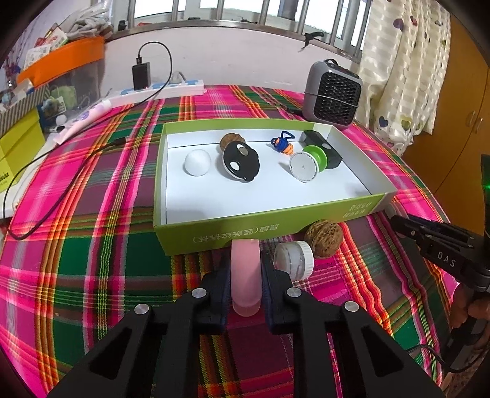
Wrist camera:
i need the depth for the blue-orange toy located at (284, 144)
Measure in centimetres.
21.8
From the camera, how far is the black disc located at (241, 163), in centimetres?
17.7
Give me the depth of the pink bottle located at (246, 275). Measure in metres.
0.102
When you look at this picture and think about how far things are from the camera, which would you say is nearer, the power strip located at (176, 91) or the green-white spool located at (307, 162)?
green-white spool
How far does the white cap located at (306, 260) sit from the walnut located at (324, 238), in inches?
1.0
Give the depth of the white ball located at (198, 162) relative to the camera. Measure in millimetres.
169
